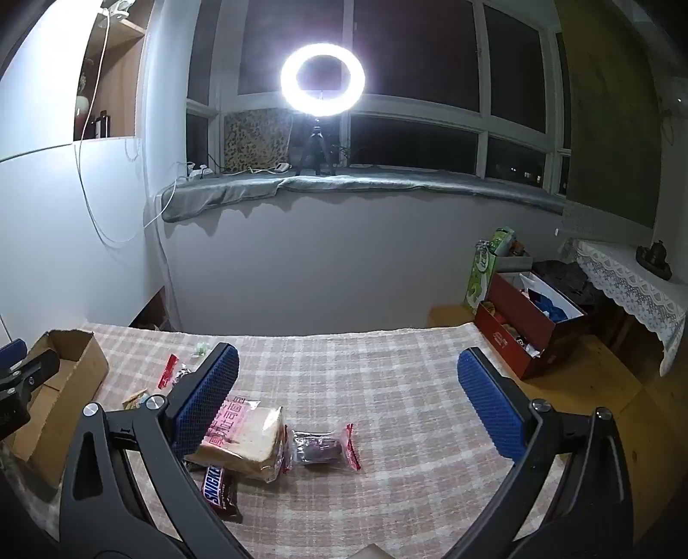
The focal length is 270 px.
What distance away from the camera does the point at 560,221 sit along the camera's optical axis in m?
0.830

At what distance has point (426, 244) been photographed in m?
0.817

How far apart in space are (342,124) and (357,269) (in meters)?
0.910

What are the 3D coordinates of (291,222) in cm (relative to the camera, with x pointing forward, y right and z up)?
(74.9, -15.6, 14.6)

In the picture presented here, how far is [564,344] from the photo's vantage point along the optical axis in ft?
1.796

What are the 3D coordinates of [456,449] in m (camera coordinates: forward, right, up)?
(0.223, 0.121, -0.193)

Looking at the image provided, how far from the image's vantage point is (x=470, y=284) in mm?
894

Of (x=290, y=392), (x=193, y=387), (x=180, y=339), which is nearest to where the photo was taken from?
(x=193, y=387)

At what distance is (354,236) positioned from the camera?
784 millimetres

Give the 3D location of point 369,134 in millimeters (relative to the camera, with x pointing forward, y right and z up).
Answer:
(1332, 134, 769)

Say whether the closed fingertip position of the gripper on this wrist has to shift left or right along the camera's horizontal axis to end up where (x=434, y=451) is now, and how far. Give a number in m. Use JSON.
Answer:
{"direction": "right", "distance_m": 0.094}

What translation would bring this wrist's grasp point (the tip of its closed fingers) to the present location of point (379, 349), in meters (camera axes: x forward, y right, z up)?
(0.252, 0.050, -0.077)

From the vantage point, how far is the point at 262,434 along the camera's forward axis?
0.208 metres

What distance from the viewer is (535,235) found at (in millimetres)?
846

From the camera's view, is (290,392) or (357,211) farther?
(357,211)

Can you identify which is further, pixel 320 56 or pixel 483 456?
pixel 320 56

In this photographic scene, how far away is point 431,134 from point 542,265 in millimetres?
988

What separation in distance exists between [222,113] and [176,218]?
0.847 metres

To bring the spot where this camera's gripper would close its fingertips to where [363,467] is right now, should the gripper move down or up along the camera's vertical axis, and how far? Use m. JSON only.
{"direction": "down", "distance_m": 0.159}

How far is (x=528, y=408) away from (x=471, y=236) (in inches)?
33.98

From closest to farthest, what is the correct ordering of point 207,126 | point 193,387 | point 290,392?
point 193,387 → point 290,392 → point 207,126

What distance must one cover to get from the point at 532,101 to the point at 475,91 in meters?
0.522

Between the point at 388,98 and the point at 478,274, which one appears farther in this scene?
the point at 388,98

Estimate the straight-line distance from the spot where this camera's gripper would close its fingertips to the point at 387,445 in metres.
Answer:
0.189

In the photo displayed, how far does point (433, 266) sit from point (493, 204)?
306 mm

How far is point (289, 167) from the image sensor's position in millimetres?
1040

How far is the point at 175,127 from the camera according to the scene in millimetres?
742
